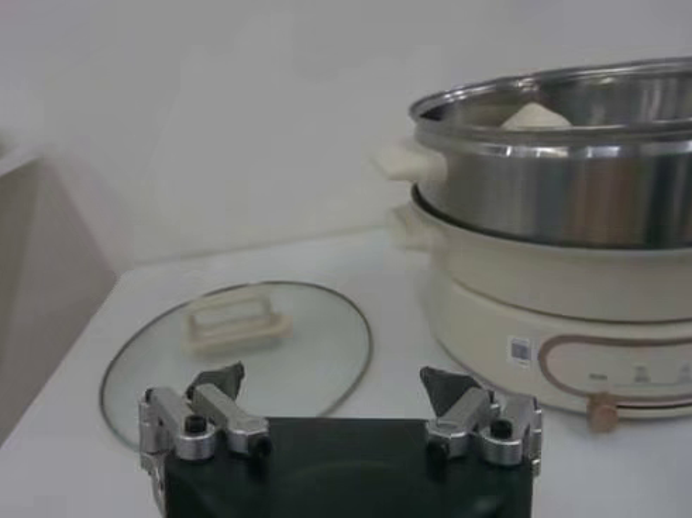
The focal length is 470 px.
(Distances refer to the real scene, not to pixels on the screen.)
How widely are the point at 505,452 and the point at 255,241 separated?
0.619 metres

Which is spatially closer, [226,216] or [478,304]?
[478,304]

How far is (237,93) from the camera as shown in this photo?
0.627m

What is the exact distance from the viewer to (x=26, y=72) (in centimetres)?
58.3

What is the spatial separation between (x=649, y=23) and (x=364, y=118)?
15.50 inches

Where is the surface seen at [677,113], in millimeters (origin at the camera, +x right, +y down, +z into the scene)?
(307, -135, 447)

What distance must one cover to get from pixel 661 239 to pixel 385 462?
224 millimetres

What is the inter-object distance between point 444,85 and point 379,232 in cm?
22.6

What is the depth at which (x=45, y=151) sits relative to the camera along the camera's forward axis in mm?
631

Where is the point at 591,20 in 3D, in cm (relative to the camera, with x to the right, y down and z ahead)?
(32.2, -31.5, 62.8)

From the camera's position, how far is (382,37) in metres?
0.615

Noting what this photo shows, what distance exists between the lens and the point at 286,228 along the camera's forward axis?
72.3 cm

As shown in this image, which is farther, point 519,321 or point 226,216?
point 226,216

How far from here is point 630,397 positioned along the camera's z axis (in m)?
0.327

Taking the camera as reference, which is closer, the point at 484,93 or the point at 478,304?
the point at 478,304

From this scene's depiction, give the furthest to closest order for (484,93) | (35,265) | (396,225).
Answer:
(35,265) → (484,93) → (396,225)

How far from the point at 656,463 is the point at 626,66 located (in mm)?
358

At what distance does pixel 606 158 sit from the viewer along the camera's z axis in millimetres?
262

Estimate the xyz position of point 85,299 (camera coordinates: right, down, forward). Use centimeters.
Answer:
(-43.3, 6.7, 74.1)

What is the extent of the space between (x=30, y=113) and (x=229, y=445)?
657mm

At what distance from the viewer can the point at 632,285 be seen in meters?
0.294

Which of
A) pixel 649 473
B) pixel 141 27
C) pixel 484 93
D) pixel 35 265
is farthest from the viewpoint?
pixel 35 265

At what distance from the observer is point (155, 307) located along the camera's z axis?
1.943ft
